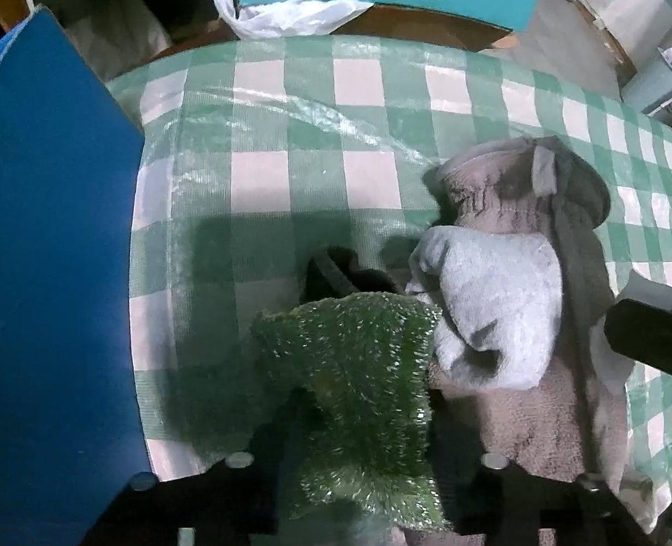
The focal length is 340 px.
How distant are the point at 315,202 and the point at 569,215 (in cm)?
12.3

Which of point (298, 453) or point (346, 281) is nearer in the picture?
point (298, 453)

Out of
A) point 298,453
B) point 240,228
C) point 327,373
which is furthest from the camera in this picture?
point 240,228

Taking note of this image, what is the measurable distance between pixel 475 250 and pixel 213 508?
0.10 meters

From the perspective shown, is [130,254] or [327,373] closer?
[327,373]

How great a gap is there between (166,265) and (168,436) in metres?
0.08

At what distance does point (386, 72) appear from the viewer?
7.23 inches

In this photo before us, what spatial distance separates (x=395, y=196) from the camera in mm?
178

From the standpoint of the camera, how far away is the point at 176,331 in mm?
141

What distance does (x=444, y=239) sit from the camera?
0.10 m

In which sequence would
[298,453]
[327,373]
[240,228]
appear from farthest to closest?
[240,228], [327,373], [298,453]

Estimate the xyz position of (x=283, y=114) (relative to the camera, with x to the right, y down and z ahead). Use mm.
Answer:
(-31, -90, 172)

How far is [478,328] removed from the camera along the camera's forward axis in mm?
92

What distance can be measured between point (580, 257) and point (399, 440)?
0.10 m

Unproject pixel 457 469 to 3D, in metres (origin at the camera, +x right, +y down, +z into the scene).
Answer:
(0.030, 0.049, 0.069)

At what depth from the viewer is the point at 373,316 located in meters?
0.09

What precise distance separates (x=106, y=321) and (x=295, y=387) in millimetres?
89

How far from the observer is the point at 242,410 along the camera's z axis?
0.14 meters

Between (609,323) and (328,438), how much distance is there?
0.11 metres

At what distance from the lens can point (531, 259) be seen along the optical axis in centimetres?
10.2

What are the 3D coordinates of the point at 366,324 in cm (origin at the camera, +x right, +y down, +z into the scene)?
(0.9, 1.5, 9.4)

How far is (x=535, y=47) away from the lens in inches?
29.40
